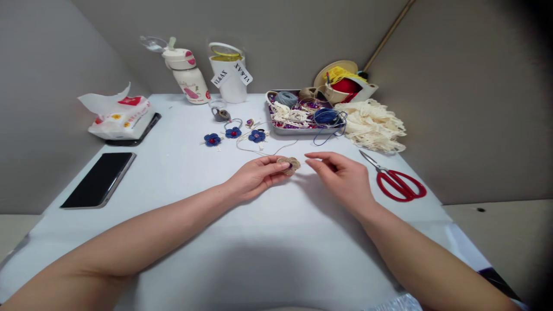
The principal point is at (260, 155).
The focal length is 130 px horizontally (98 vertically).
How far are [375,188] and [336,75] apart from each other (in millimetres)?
470

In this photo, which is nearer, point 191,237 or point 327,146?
point 191,237

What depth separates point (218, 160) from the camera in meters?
0.338

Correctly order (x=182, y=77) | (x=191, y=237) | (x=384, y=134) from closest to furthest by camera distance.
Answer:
(x=191, y=237)
(x=384, y=134)
(x=182, y=77)

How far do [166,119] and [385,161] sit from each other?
64.9 centimetres

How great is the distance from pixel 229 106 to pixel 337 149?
40.0cm

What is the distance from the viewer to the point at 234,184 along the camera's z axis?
0.222 m

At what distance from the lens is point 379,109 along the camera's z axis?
0.366 metres

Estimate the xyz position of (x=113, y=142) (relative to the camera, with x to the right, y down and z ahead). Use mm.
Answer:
(-389, -46, 356)

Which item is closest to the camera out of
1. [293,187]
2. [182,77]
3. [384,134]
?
[293,187]

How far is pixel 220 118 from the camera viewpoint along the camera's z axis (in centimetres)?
41.6

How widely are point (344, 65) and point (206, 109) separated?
0.492m

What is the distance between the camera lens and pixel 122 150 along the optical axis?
13.74 inches

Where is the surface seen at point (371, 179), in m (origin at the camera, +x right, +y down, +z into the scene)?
(0.259, 0.074, 0.311)

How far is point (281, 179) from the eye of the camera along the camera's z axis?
26.5 centimetres

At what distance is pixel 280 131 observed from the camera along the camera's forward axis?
0.374 m

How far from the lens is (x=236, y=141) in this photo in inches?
14.53

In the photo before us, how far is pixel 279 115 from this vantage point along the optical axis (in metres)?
0.391

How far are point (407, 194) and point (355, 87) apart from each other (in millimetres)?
406

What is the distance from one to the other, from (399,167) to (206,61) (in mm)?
636

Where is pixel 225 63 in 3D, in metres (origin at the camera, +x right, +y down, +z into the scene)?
(-0.097, -0.342, 0.375)

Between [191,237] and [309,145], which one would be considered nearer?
[191,237]

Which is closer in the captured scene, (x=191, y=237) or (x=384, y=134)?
(x=191, y=237)
